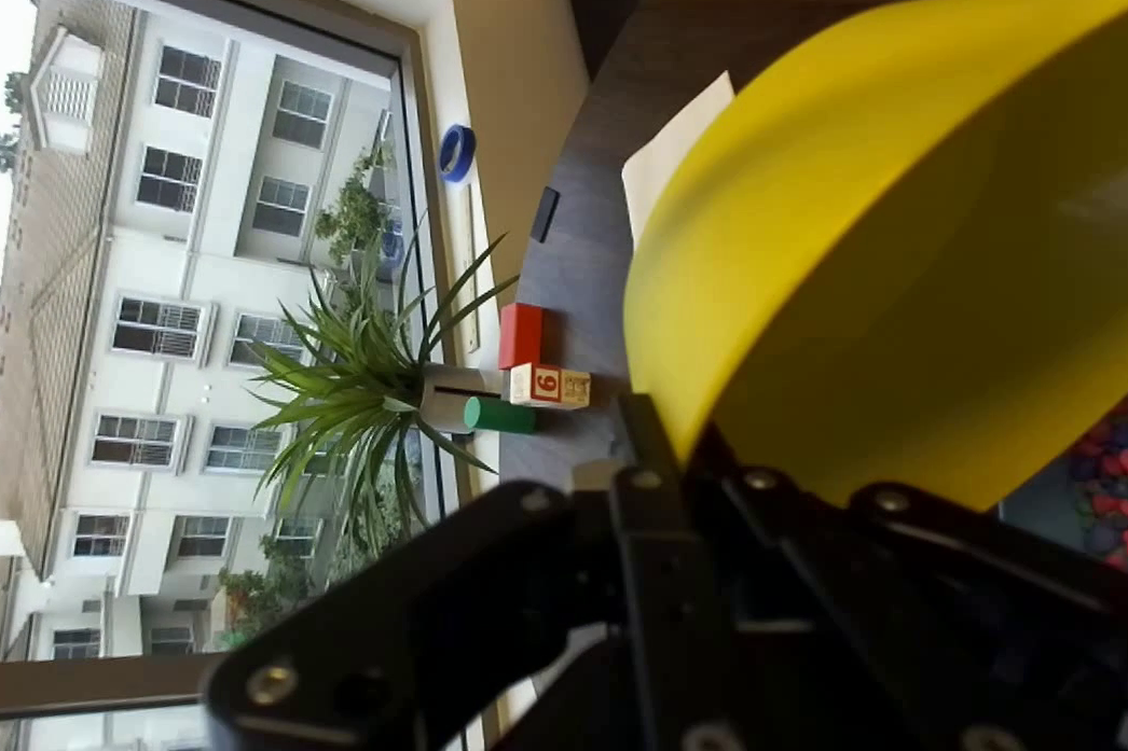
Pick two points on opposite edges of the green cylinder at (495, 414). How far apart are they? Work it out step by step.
Real span ≈ 6.2 cm
Edges: (464, 411), (533, 418)
Span in the image = √((533 − 464)² + (418 − 411)²) = 69 px
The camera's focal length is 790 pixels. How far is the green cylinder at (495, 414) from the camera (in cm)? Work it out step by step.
Distance from the camera = focal length × real span / span in the image = 790 × 6.2 / 69 = 71.0 cm
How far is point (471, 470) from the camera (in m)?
1.130
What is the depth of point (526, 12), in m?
1.575
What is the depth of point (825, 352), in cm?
23.6
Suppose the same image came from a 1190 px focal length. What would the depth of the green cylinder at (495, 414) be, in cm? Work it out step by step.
Distance from the camera = focal length × real span / span in the image = 1190 × 6.2 / 69 = 106.9 cm
